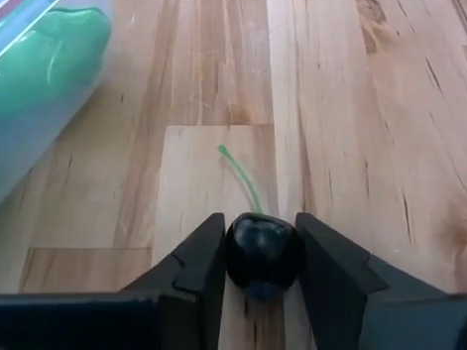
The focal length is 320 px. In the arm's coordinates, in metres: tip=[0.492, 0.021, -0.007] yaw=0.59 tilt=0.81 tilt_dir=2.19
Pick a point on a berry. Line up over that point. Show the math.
Berry: pixel (263, 253)
Going straight down, the gripper lands at: (266, 230)
Error right in the image: about -0.002 m
Error up in the image: about -0.011 m
Image right, in the arm's axes = (cos(yaw), sin(yaw)) = (cos(0.59), sin(0.59)) = (0.831, 0.556)
Image up, in the arm's axes = (-sin(yaw), cos(yaw)) = (-0.556, 0.831)
Move = error right * image right + error up * image up = -0.002 * (0.831, 0.556) + (-0.011) * (-0.556, 0.831) = (0.004, -0.010) m
Goal = tip + move = (0.492, 0.021) + (0.004, -0.010) = (0.496, 0.011) m
Distance to move = sqrt(0.004^2 + (-0.010)^2) = 0.011 m
Already lined up (within 0.02 m)? 0.011 < 0.02, so yes
